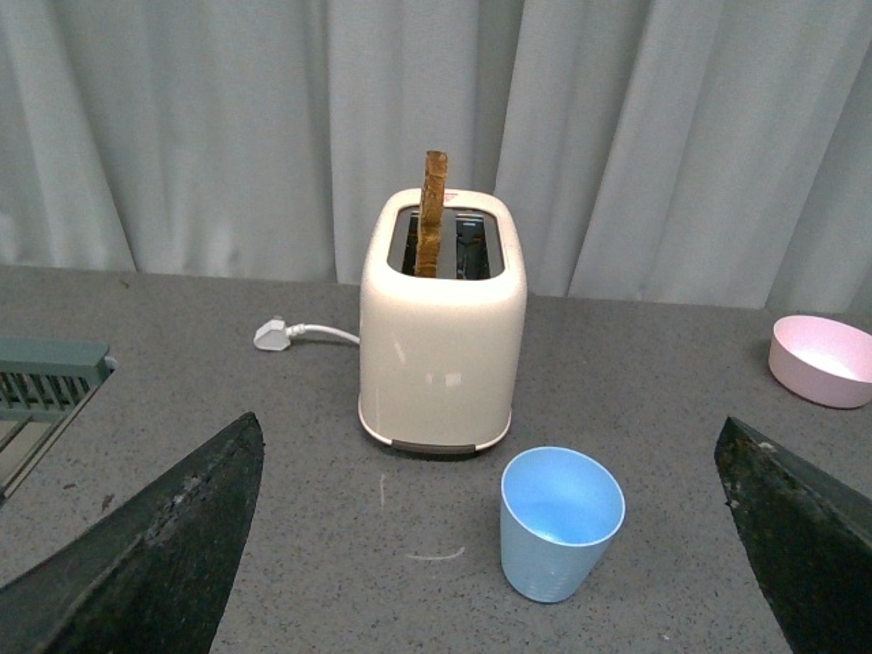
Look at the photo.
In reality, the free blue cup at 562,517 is 7.4 centimeters wide.
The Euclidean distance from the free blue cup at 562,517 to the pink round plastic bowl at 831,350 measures 43.2 centimeters.
